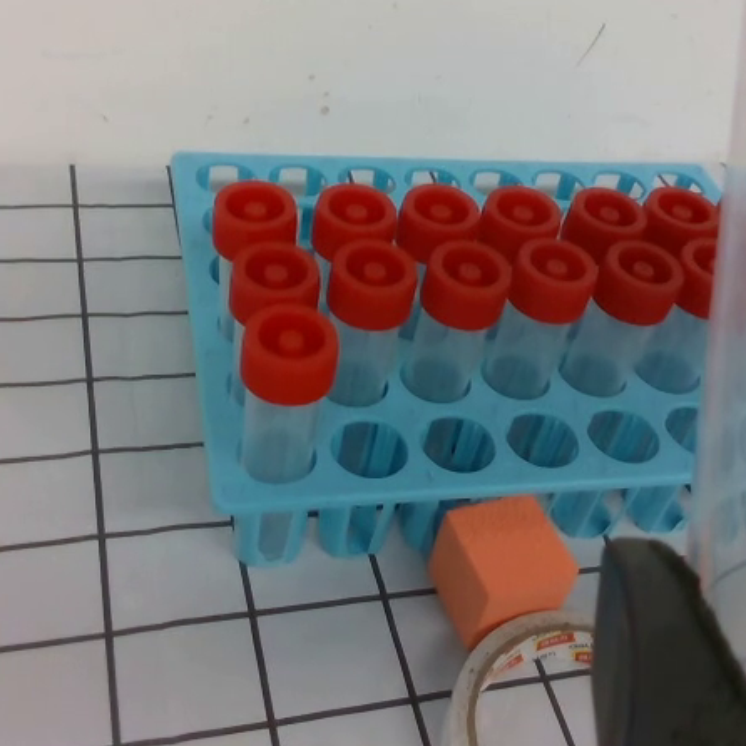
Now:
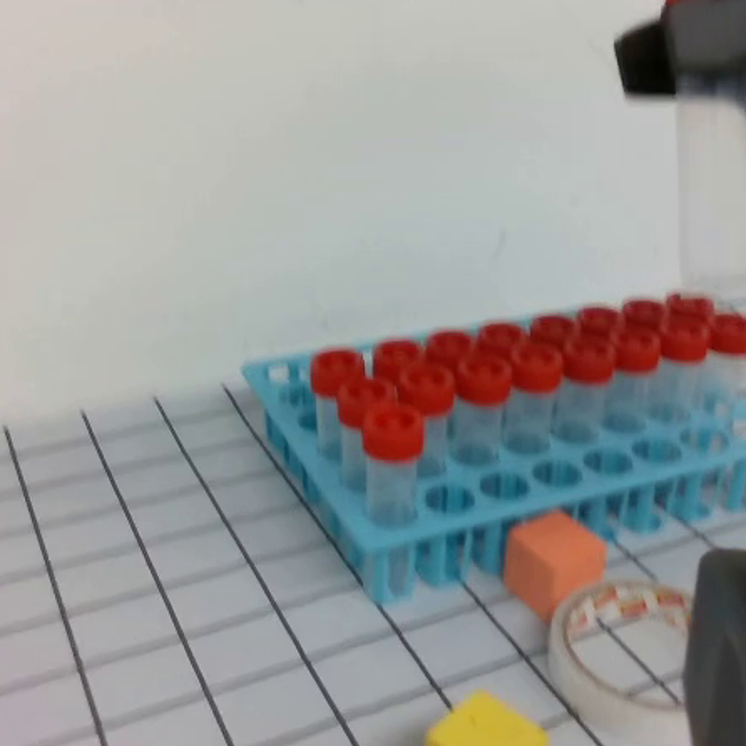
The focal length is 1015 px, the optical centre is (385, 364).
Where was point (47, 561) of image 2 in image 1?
out of view
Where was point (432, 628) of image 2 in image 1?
[305, 617]
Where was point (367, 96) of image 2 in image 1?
out of view
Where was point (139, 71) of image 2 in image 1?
out of view
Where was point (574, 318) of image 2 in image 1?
[642, 203]
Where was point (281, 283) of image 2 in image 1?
[268, 44]
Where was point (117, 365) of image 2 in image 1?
[25, 114]
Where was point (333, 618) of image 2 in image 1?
[174, 569]
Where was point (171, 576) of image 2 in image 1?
out of view
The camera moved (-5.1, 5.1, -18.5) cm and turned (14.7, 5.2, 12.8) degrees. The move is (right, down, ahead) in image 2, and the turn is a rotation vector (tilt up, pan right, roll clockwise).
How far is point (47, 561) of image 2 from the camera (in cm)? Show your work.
In image 1: out of view, so can't triangulate
Depth ≈ 53.6 cm
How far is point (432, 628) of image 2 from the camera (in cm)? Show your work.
In image 1: (305, 617)
Lens distortion: small
Without the rotation = (305, 617) rotated by (-14.7, -5.2, -12.8) degrees = (295, 946)
Disparity in y = 946 − 628 = 318 px
Pixels from centre = 946 − 364 = 582 px
Depth = (focal length × move down − pixels from centre × move ahead) / disparity = (1015 × 5.1 − 582 × (-18.5)) / 318 = (5176.5 − (-10767)) / 318 = 15943.5 / 318 = 50.1 cm
